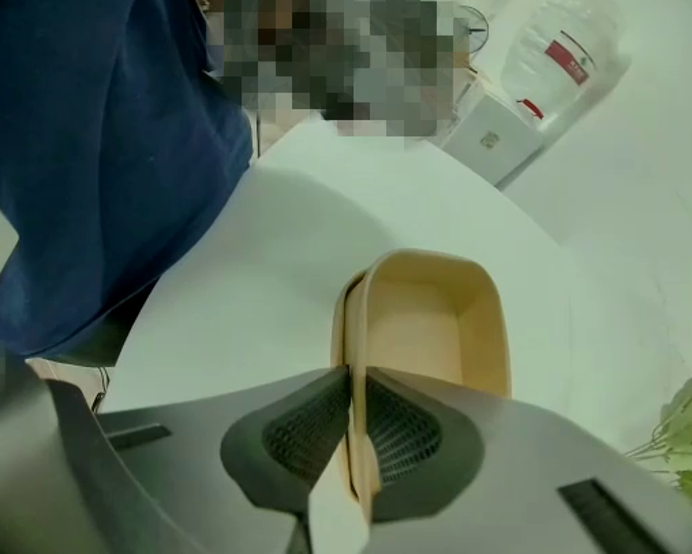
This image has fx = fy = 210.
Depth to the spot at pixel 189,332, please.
15.6 centimeters
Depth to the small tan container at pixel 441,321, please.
14.9 centimeters
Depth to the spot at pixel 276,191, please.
21.4 centimeters
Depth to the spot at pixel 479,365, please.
13.3 centimeters
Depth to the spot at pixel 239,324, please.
17.0 centimeters
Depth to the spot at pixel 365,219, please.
23.2 centimeters
